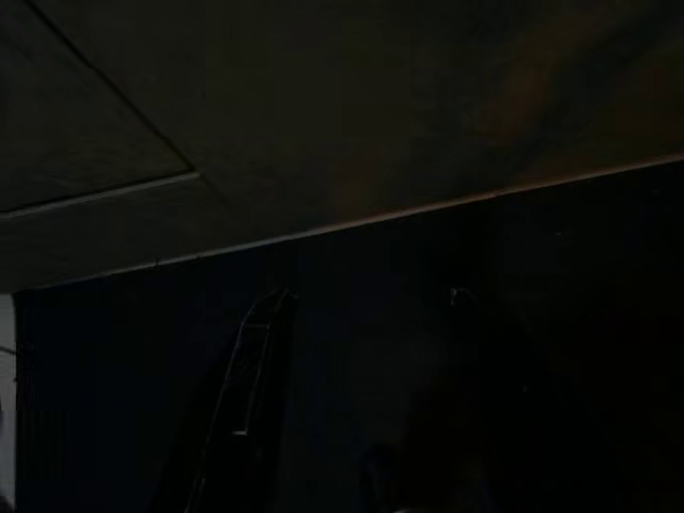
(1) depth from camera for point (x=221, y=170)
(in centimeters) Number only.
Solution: 42.7
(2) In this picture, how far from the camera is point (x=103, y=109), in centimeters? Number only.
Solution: 30.9
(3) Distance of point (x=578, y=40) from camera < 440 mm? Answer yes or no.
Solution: yes
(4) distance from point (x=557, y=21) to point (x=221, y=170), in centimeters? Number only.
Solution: 30.7
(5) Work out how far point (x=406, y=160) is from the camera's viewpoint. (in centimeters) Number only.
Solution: 48.6
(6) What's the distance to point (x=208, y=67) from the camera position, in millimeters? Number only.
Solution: 290
